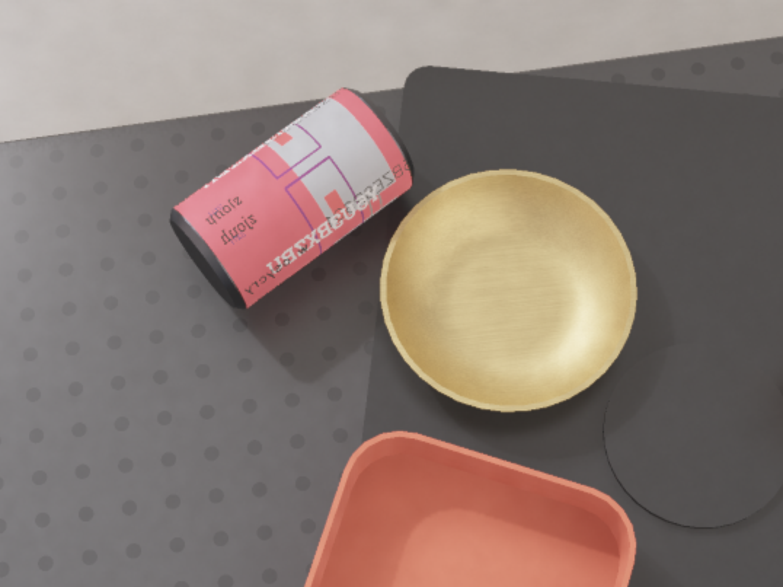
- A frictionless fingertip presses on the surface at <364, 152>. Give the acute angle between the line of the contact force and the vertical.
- ~26 deg
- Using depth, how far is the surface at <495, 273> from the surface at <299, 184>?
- ~4.9 inches
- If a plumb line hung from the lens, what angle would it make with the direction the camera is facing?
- ~19 deg
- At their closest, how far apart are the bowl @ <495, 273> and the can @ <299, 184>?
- ~0.4 inches
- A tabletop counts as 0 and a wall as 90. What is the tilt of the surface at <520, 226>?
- ~26 deg
